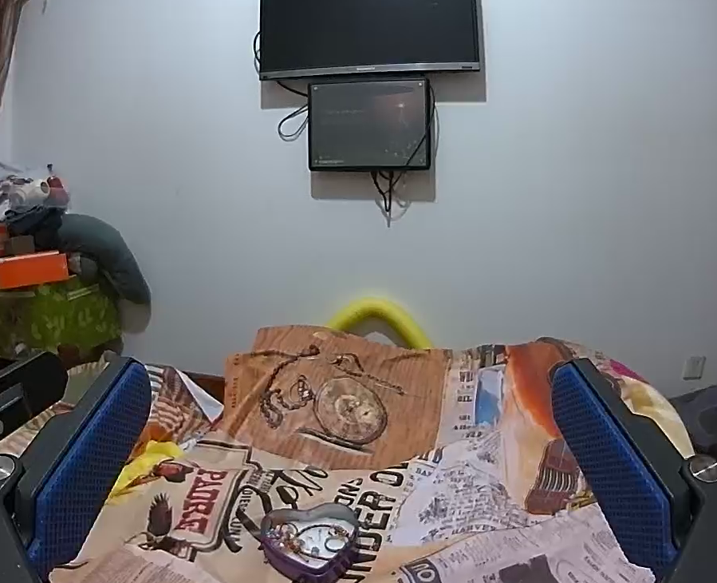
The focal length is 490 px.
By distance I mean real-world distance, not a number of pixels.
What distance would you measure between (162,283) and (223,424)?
123.8 cm

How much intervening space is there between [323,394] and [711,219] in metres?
1.488

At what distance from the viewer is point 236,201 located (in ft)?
5.626

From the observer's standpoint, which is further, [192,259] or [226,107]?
[192,259]

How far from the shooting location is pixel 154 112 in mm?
1695

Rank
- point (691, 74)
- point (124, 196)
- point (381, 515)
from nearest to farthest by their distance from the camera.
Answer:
1. point (381, 515)
2. point (691, 74)
3. point (124, 196)

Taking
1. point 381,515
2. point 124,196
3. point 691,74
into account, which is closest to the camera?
point 381,515

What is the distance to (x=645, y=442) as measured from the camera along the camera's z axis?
0.093m

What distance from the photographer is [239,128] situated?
165.1 cm

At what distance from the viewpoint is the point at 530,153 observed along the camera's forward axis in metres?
1.493

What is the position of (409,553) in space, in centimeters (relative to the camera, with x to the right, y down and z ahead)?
(5.4, 27.5, 46.2)

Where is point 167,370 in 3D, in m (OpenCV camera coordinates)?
(-0.488, 0.213, 1.202)

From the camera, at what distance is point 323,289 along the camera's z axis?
1.733 m

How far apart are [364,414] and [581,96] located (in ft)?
4.097

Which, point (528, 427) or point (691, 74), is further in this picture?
point (691, 74)

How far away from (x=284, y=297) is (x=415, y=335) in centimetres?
48.7

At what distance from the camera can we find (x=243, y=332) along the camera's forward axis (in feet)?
6.007

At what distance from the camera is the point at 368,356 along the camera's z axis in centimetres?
97.7

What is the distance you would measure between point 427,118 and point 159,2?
1.174m

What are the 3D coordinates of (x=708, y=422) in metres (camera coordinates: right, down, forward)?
(1.174, 0.481, 1.319)

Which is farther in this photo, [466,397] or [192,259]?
[192,259]

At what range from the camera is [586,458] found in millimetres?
110

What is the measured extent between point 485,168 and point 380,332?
2.139 ft
